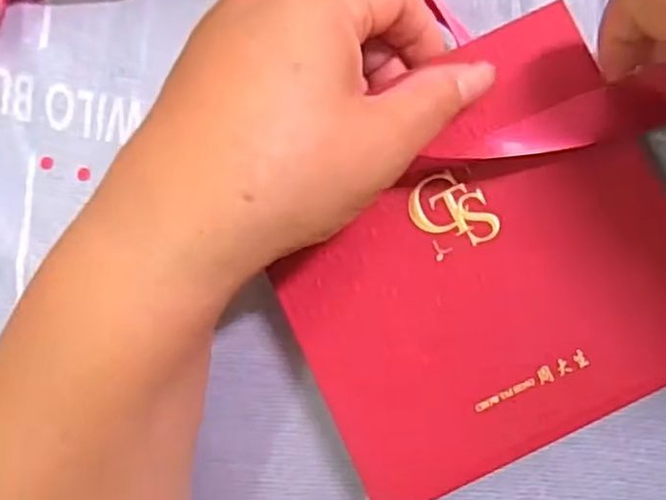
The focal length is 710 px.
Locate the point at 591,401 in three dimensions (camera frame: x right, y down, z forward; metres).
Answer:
(0.089, 0.052, 0.234)

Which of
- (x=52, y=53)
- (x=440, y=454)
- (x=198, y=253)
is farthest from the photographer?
(x=52, y=53)

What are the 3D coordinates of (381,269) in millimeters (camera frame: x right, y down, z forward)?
(18, 7, 252)

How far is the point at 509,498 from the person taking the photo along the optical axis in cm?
24.7

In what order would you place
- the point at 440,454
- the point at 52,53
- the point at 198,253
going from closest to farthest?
the point at 198,253
the point at 440,454
the point at 52,53

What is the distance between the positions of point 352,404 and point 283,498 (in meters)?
0.048

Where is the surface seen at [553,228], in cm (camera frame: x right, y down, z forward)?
(7.8, -0.7, 24.1)

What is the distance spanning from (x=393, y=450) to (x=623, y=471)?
0.270 feet

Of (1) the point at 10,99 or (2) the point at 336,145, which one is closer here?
(2) the point at 336,145

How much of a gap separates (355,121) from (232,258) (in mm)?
51

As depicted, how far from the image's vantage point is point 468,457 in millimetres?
238

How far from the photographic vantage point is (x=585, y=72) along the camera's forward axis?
24.3 centimetres

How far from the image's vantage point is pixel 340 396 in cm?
24.8

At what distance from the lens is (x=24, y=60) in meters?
0.312

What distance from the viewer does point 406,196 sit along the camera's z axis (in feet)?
0.832

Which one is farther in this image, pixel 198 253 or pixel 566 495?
pixel 566 495

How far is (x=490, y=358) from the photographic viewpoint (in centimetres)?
24.2

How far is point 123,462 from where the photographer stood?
0.202 meters

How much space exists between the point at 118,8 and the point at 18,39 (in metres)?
0.045

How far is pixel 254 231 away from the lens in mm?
192

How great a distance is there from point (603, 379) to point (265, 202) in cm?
13.1

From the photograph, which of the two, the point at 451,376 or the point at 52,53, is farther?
the point at 52,53

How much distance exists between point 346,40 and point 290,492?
0.530 ft
